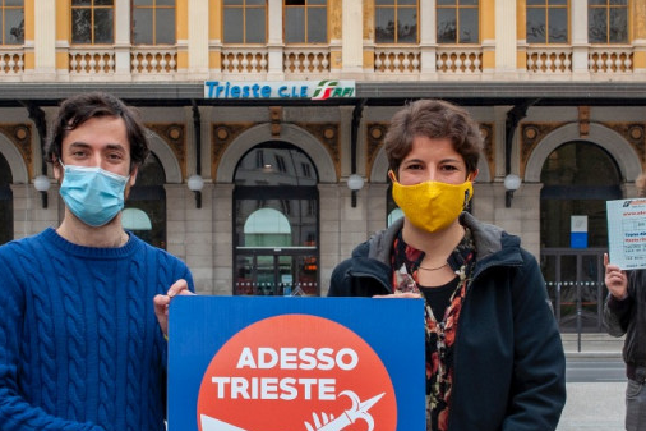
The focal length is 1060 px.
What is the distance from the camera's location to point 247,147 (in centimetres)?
2525

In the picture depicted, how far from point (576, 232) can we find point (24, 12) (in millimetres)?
14365

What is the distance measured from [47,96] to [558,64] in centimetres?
1211

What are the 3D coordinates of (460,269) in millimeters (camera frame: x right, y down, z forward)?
(435, 168, 3404)

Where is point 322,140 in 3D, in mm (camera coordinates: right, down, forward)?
(-16, -1806, 25256)

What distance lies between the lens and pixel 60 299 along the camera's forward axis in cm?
324

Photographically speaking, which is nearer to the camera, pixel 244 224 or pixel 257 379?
pixel 257 379

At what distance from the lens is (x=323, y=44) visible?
25.5m

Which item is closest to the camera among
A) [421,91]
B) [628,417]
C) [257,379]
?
[257,379]

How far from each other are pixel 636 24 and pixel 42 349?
24.4 meters

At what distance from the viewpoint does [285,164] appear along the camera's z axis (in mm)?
25506

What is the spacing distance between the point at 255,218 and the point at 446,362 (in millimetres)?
22355

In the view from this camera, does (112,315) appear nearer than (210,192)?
Yes

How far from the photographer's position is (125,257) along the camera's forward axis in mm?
3399

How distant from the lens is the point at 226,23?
25.5 m

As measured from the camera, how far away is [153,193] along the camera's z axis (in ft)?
84.0

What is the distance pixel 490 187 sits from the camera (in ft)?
83.6

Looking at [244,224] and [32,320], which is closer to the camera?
[32,320]

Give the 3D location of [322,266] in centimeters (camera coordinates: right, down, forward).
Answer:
(-2, 120, 2547)

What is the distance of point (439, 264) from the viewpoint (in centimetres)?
342

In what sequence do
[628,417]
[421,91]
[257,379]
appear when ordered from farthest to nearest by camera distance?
[421,91]
[628,417]
[257,379]

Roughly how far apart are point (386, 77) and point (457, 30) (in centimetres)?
222

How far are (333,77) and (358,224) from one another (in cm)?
354
